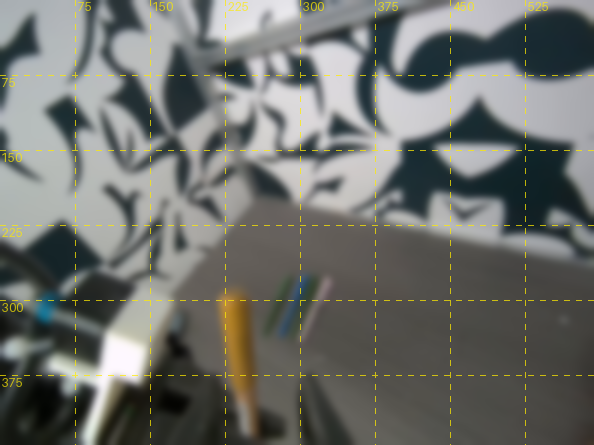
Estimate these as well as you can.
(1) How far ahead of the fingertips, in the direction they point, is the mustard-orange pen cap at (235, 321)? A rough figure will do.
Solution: 2 centimetres
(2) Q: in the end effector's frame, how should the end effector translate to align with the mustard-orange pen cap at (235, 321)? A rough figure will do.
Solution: Left by 1 centimetre; up by 1 centimetre
